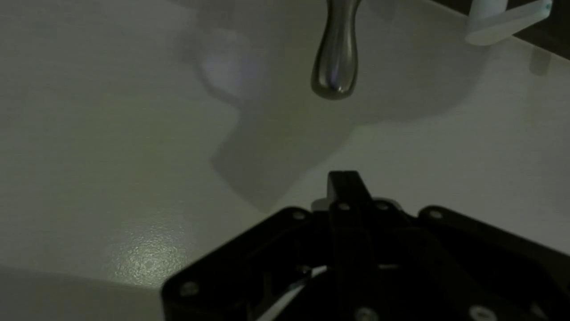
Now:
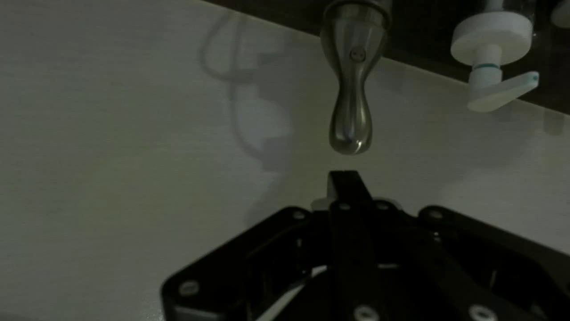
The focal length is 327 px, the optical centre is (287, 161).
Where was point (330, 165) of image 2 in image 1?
[310, 113]
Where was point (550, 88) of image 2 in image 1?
[546, 24]
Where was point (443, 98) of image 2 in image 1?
[433, 33]
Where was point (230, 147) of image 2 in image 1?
[197, 89]
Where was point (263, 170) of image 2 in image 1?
[236, 115]
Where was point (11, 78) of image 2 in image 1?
out of view
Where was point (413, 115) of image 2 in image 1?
[400, 52]
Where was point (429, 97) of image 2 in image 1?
[418, 32]
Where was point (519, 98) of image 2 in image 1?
[511, 34]
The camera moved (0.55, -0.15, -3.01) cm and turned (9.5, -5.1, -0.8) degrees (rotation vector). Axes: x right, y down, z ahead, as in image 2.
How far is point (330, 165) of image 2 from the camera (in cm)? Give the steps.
Match in image 1: (310, 113)
Lens distortion: small
Corrected for the turn = (310, 113) rotated by (-9.5, 5.1, 0.8) degrees = (339, 168)
Disparity in x = 339 − 330 = 9 px, too small to triangulate
Depth ≈ 36.4 cm
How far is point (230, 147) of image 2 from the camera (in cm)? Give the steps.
Match in image 1: (197, 89)
Lens distortion: small
Corrected for the turn = (197, 89) rotated by (-9.5, 5.1, 0.8) degrees = (230, 144)
Disparity in y = 144 − 147 = -3 px, too small to triangulate
Depth ≈ 35.6 cm
